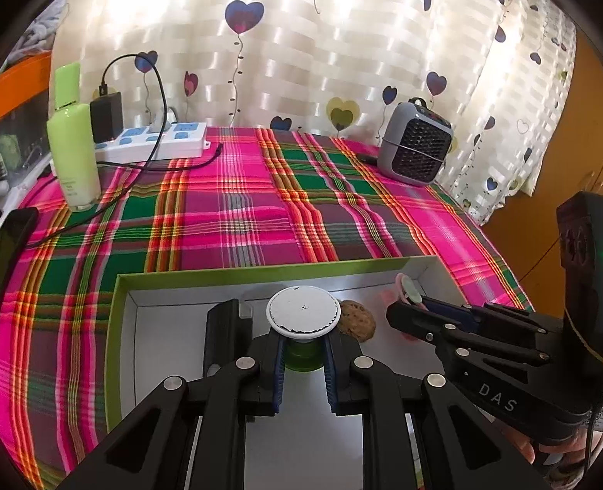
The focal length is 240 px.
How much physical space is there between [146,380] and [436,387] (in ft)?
0.47

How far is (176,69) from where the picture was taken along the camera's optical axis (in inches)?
11.45

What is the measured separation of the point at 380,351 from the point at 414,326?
0.04 m

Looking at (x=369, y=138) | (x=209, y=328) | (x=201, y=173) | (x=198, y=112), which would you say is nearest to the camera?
(x=209, y=328)

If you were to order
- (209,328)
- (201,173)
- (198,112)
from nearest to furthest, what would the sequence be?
(209,328), (201,173), (198,112)

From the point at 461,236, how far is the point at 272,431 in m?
0.35

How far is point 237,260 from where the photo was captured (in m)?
0.18

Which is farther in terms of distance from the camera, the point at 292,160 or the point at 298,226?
the point at 292,160

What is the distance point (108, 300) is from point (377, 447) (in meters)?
0.17

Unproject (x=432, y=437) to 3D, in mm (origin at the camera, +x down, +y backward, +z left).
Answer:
(55, -44, -38)

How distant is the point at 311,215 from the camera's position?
230 millimetres

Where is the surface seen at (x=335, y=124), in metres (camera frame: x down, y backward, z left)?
(-0.259, -0.462, -0.072)

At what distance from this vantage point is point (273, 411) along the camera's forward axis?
0.210ft

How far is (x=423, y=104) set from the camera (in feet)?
1.06

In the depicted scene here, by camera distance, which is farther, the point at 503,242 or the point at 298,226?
the point at 503,242

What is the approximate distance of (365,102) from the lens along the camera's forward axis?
1.393ft

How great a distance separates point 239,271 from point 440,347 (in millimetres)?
120

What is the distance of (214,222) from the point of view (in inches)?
7.82

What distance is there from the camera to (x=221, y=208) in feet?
0.69

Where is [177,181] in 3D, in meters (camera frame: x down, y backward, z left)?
(-0.070, -0.227, 0.134)

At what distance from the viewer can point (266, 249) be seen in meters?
0.19

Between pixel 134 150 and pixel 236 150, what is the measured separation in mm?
142

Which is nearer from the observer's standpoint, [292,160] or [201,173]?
[201,173]
